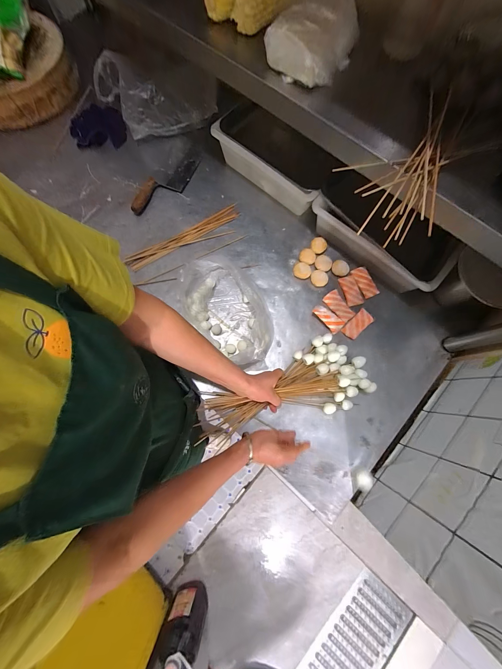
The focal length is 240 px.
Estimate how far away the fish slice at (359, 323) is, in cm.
60.1
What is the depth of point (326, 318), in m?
0.589
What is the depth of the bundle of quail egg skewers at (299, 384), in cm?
52.7
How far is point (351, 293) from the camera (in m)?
0.614
